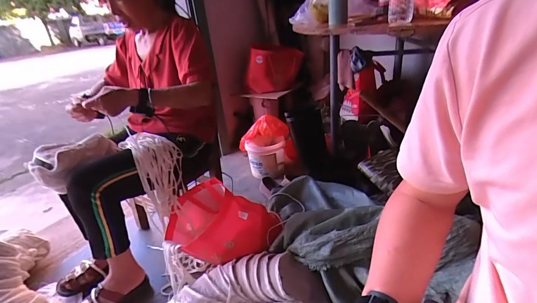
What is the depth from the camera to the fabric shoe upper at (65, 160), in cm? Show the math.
Edge pixels: (40, 183), (101, 134)
Actual span across the line of sight: about 24.4 cm
Span in the image = sqrt((101 - 40)^2 + (183 - 134)^2) = 78 px
Focal length: about 300 px
Depth = focal length * actual span / span in the image = 300 * 24.4 / 78 = 93.8 cm
